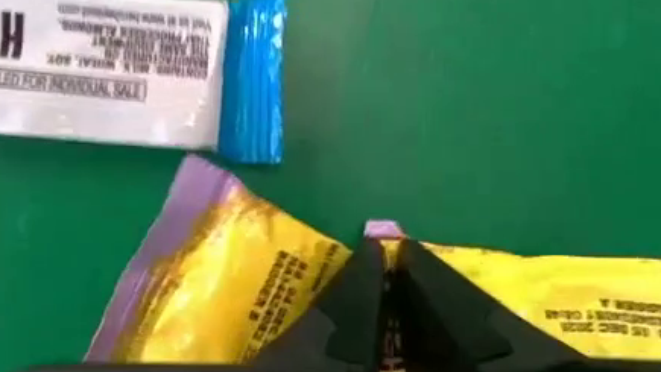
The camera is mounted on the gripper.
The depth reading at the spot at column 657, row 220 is 121 mm.
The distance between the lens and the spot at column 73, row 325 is 98 mm.
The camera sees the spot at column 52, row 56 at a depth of 91 mm.
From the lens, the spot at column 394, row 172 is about 109 mm away.
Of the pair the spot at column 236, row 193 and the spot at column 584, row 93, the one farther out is the spot at column 584, row 93.
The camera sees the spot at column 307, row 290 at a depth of 98 mm.
